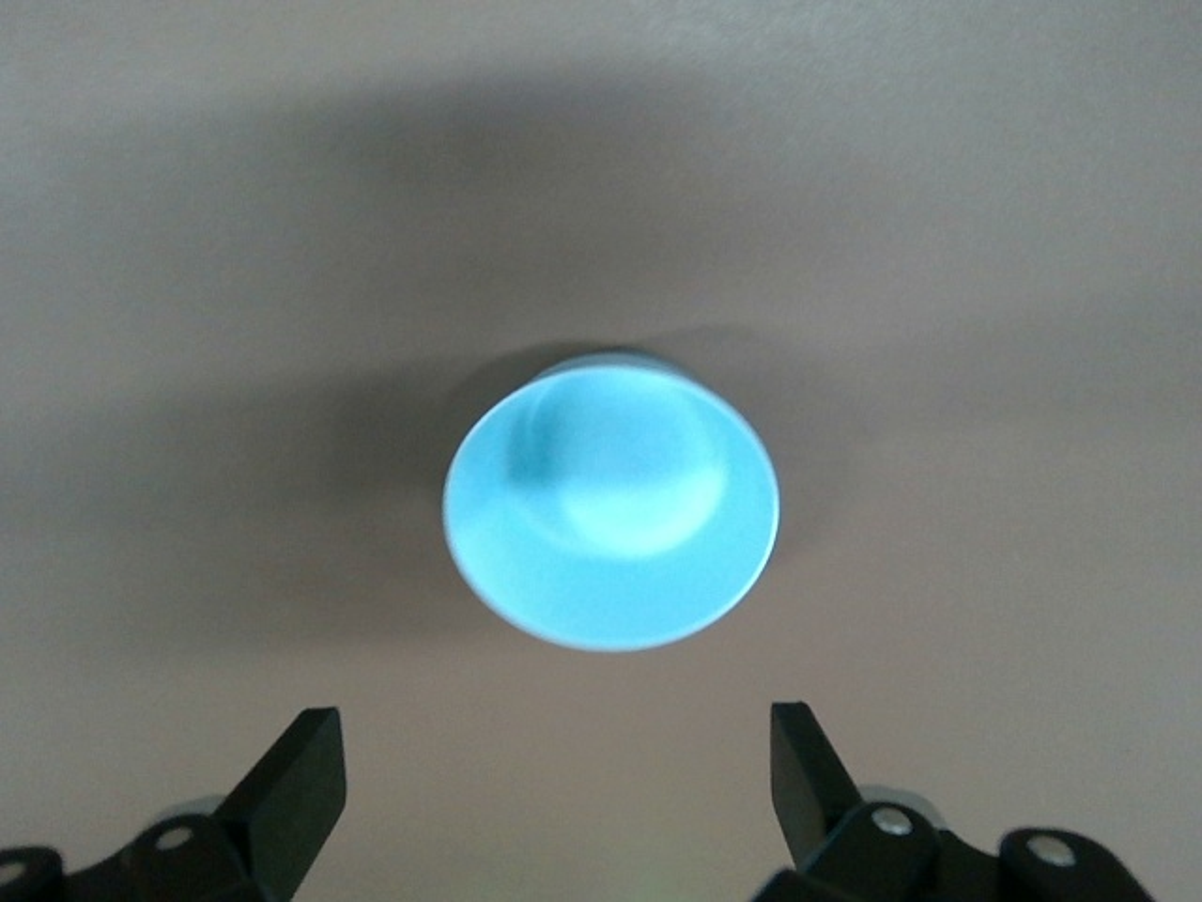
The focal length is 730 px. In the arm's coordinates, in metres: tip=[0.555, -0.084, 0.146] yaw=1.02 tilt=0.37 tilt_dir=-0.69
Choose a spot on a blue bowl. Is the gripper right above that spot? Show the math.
Blue bowl: pixel (611, 502)
Spot straight below the gripper: (592, 435)
Offset right in the image ≈ 0.008 m
Offset up in the image ≈ -0.029 m
Image right, in the arm's axes = (cos(yaw), sin(yaw)) = (cos(1.02), sin(1.02)) = (0.523, 0.852)
Image up, in the arm's axes = (-sin(yaw), cos(yaw)) = (-0.852, 0.523)
Move = offset right × image right + offset up × image up = 0.008 × (0.523, 0.852) + (-0.029) × (-0.852, 0.523) = (0.029, -0.008) m
Target = tip + move = (0.555, -0.084) + (0.029, -0.008) = (0.584, -0.092) m
Distance to move = √(0.029² + (-0.008)²) = 0.030 m
Lined up (within 0.02 m)? 0.030 ≥ 0.02, so no
